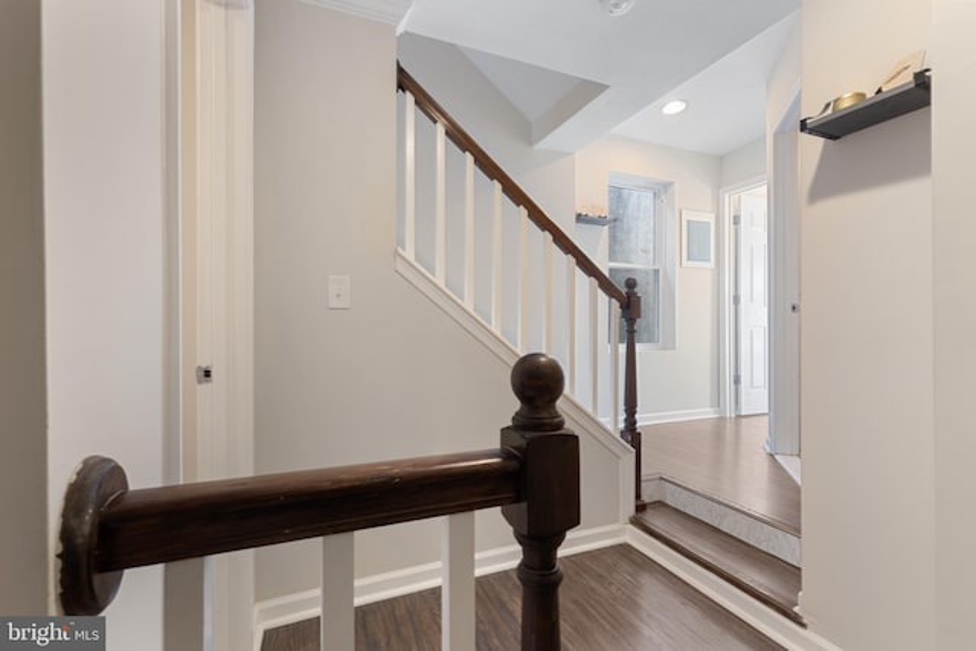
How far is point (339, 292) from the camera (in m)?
1.672
